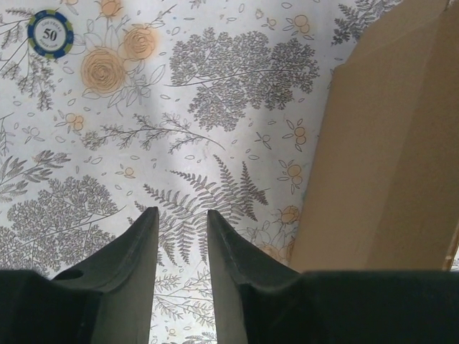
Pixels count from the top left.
The straight-line distance between the gripper tips and the small poker chip is 8.7 inches.
The box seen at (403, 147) lies ahead of the gripper tips, along the gripper axis, by 0.7 inches.
With respect to the fingers, the box is located on the right.
